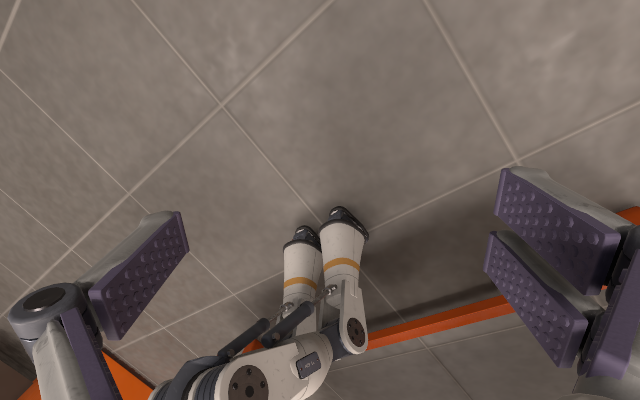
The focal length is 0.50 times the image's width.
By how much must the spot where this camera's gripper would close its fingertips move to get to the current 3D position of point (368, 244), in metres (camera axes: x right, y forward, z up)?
(0.161, 0.998, -0.143)

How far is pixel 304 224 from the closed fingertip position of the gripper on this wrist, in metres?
1.03

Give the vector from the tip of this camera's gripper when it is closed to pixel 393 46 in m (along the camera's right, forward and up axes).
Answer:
(0.173, 0.668, 0.385)

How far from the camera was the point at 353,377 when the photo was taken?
1.56 metres

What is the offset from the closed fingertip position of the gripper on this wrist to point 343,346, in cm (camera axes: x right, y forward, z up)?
(4.8, 62.4, -32.7)

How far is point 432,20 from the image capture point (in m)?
0.75

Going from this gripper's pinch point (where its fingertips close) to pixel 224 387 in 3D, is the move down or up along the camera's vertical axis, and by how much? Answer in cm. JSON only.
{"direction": "down", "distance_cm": 27.0}

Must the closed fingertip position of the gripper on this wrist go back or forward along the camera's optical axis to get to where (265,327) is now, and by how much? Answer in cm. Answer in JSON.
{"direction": "forward", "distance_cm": 69.2}

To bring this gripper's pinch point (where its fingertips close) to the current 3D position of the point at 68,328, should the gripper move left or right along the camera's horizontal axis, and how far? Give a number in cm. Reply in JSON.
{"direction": "left", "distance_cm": 6.3}

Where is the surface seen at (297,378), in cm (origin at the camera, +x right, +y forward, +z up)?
(-4.1, 59.1, -32.3)

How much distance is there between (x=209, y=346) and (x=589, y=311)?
1.92 meters

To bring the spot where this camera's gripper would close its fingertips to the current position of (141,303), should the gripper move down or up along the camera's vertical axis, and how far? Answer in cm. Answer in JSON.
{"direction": "down", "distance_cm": 2.2}

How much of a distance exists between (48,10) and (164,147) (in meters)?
0.49

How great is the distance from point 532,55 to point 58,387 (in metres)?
0.93

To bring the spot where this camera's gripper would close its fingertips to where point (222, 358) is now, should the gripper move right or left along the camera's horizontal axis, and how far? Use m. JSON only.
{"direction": "left", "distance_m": 0.186}

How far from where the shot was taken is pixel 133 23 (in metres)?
0.93

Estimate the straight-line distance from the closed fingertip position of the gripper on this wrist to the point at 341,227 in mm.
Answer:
844

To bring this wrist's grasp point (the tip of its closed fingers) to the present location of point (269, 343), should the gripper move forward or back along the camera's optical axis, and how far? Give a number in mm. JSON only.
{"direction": "forward", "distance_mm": 500}

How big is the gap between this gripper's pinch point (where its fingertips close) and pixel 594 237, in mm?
79

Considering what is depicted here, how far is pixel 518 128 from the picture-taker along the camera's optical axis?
825 mm
